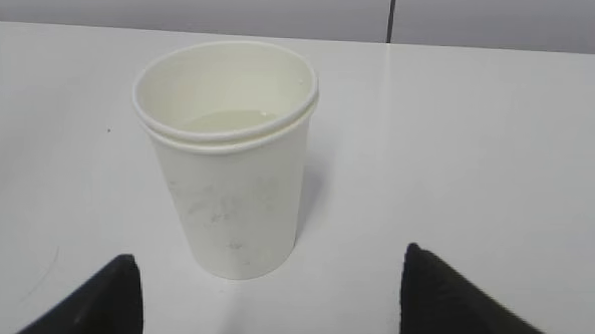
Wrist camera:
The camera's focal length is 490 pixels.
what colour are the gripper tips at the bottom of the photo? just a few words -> black or very dark
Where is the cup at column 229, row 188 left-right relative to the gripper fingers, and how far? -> left 0.6 in
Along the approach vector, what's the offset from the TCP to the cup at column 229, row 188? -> 2.6 in
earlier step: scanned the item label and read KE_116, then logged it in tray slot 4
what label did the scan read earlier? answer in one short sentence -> the scan read KE_116.
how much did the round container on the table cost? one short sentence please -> i can't tell what it cost from a photo.
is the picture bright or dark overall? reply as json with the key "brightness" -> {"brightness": "bright"}
